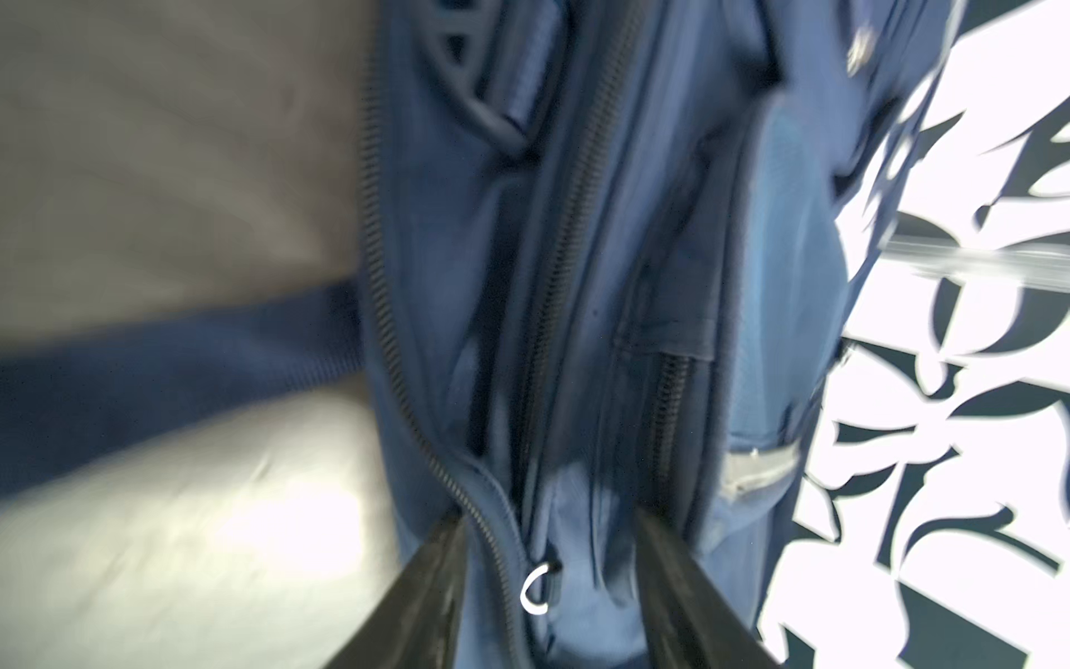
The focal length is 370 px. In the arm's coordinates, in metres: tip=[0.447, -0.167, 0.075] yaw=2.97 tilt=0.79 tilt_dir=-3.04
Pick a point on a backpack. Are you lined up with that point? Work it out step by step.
Backpack: pixel (614, 161)
Spot straight below the gripper: (532, 526)
Gap right in the picture ~ 0.018 m
Gap up in the picture ~ 0.084 m
Picture right, in the arm's axes = (cos(yaw), sin(yaw)) = (cos(2.97), sin(2.97)) = (-0.985, 0.171)
Picture up, in the arm's axes = (-sin(yaw), cos(yaw)) = (-0.171, -0.985)
Move = gap right * picture right + gap up * picture up = 0.018 * (-0.985, 0.171) + 0.084 * (-0.171, -0.985) = (-0.032, -0.080) m
Goal = tip + move = (0.447, -0.167) + (-0.032, -0.080) = (0.415, -0.247) m
Length of the move = sqrt((-0.032)**2 + (-0.080)**2) = 0.086 m
Lined up (within 0.02 m)? 0.086 >= 0.02, so no
